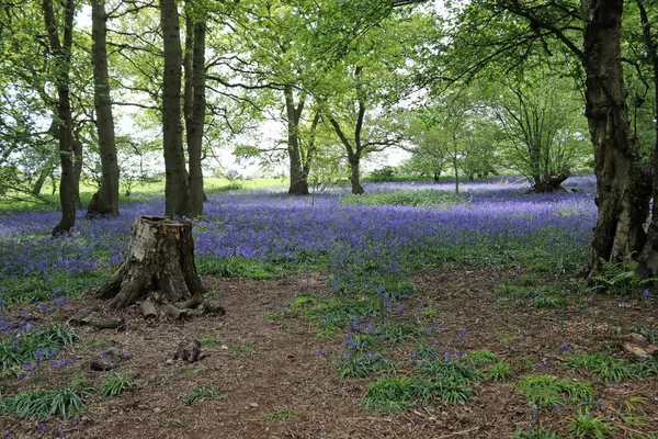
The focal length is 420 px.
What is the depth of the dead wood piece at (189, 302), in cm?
577.9
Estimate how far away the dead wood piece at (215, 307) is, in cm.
564.8
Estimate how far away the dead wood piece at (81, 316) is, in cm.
513.7
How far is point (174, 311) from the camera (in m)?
5.426
